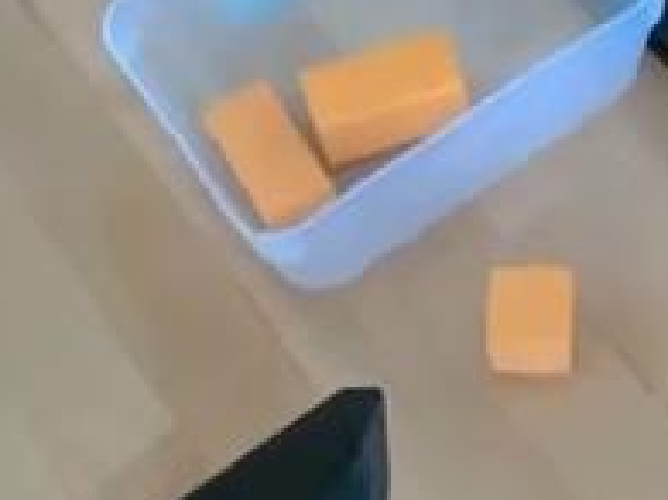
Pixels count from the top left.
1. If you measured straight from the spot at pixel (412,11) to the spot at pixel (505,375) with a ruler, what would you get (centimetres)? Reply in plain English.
About 17.1 centimeters, straight-line.
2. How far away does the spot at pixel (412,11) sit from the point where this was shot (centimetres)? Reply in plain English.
Approximately 48.9 centimeters.
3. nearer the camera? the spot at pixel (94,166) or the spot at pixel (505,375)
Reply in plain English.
I'd say the spot at pixel (505,375).
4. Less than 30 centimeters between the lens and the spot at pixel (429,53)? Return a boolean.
False
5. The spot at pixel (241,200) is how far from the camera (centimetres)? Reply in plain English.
Estimated at 46.9 centimeters.
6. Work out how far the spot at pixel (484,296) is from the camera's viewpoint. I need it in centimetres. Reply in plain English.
That's 42.8 centimeters.
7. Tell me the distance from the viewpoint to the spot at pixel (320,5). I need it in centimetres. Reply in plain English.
Roughly 49.2 centimeters.
